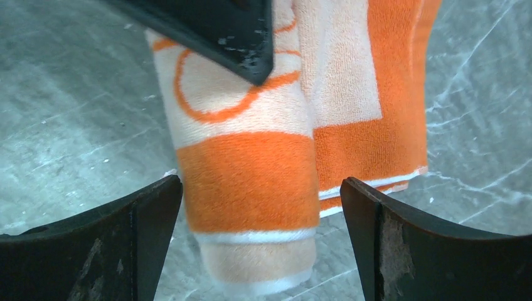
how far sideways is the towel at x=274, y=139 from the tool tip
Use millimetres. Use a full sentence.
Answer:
I need to move sideways to line up with the towel, and the move is 7 millimetres right.
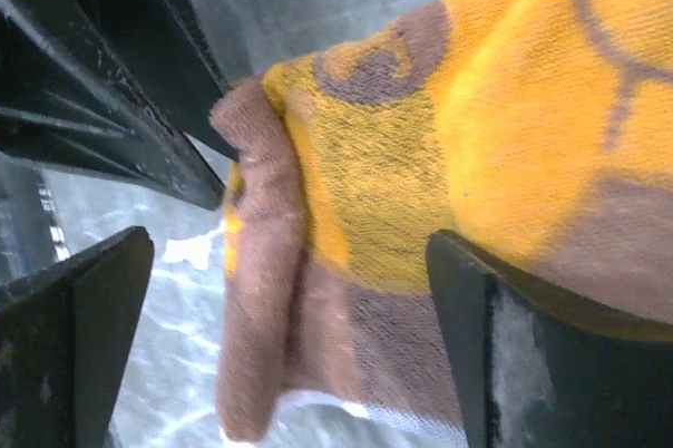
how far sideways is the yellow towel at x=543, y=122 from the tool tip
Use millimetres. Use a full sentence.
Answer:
I need to move sideways to line up with the yellow towel, and the move is 64 millimetres right.
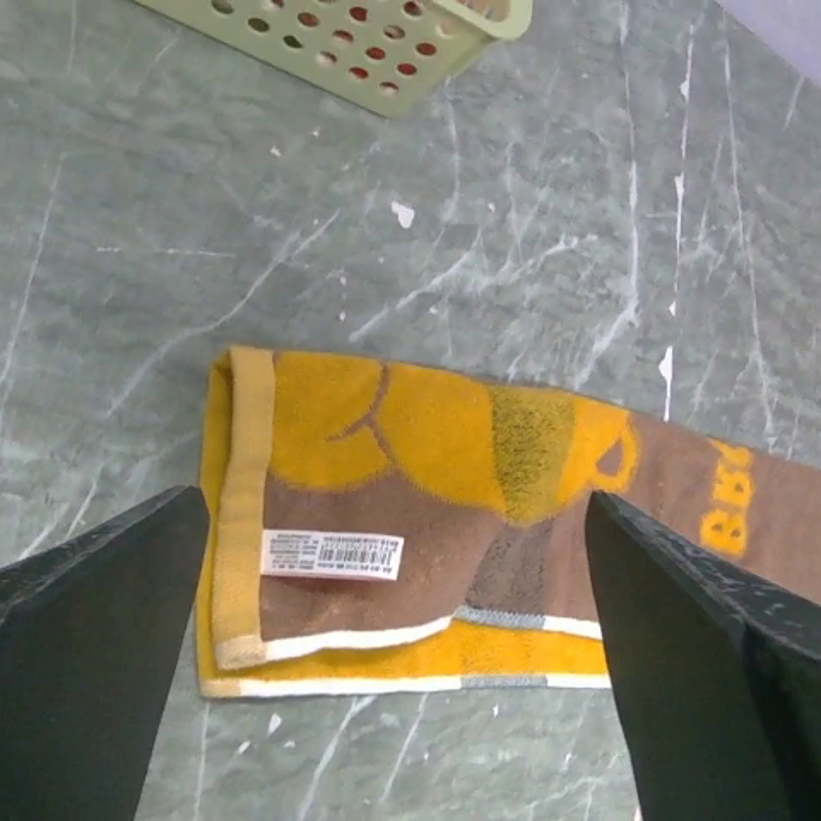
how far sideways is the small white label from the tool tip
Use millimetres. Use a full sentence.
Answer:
I need to move sideways to line up with the small white label, and the move is 34 millimetres left.
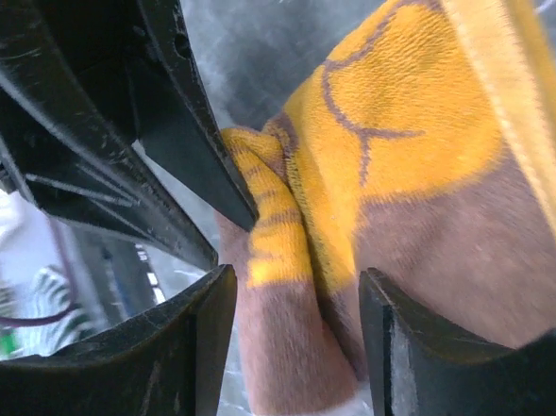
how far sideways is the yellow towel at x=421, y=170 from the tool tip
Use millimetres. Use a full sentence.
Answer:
I need to move sideways to line up with the yellow towel, and the move is 42 millimetres right.
